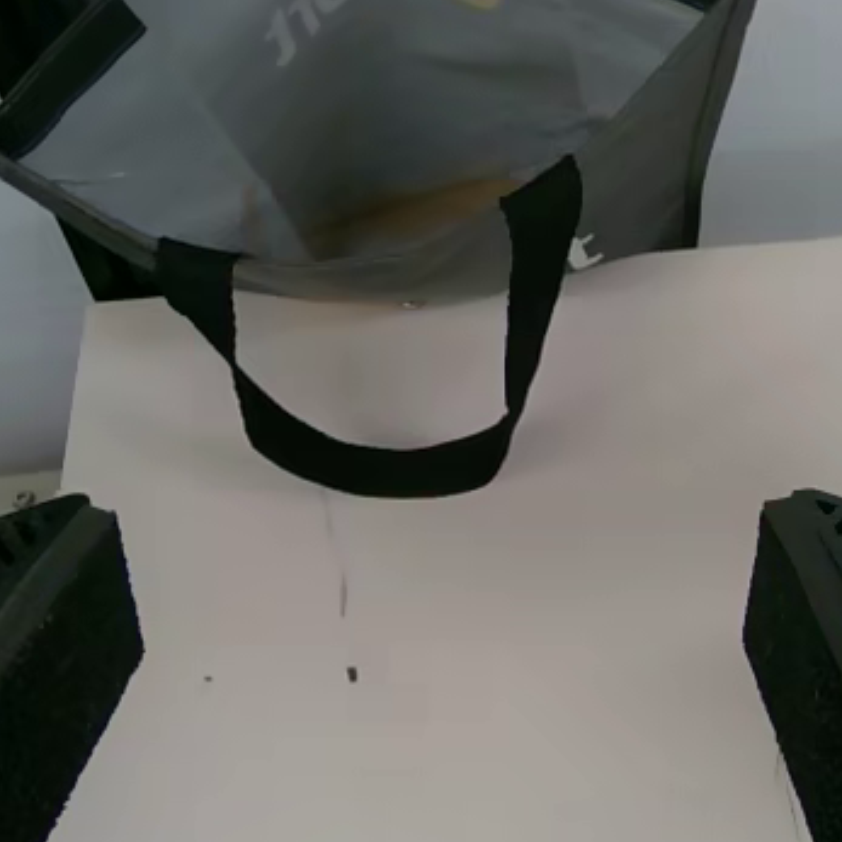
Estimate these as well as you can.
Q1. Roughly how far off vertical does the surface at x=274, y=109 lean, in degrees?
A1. 6

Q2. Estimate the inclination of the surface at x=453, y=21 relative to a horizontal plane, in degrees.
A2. 76

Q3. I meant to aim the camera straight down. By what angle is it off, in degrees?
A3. 36

